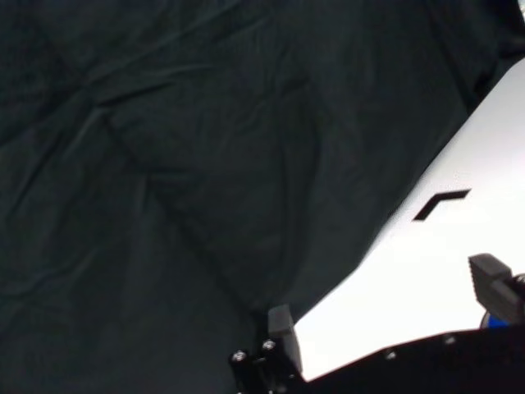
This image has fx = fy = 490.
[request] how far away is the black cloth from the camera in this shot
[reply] 395 mm.
